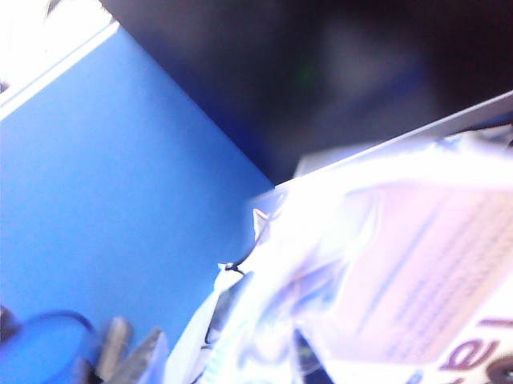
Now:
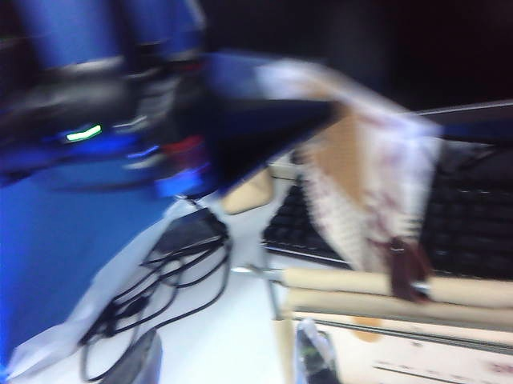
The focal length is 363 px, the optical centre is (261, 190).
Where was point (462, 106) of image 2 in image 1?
[475, 104]
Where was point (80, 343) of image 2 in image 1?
out of view
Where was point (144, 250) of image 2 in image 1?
[201, 333]
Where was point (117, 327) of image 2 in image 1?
out of view
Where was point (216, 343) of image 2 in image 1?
out of view
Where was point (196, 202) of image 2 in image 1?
[238, 269]
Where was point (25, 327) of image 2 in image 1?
out of view
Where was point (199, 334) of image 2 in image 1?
out of view
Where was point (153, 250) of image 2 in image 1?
[210, 330]
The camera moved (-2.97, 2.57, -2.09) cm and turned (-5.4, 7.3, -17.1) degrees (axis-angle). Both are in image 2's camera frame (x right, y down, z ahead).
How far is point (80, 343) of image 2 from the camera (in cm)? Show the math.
In image 1: out of view, so can't triangulate
Depth by eye ≈ 49.2 cm
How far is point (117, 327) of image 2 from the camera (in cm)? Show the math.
In image 1: out of view, so can't triangulate
Depth by eye ≈ 49.8 cm
